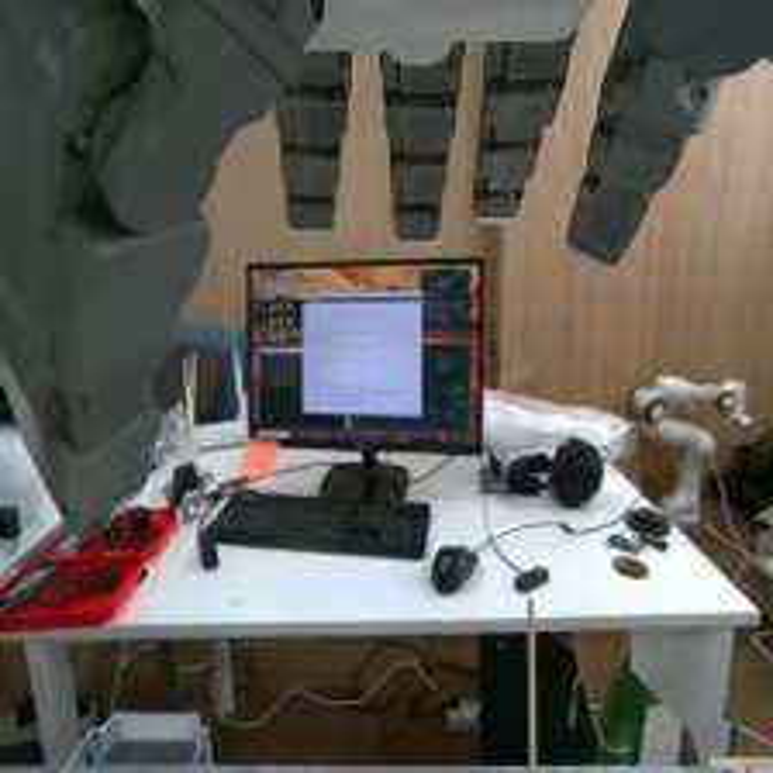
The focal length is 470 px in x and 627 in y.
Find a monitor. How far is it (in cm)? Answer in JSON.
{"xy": [367, 353], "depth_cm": 105.3}
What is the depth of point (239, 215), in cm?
253.0
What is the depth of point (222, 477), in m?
1.164
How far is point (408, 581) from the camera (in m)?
0.807
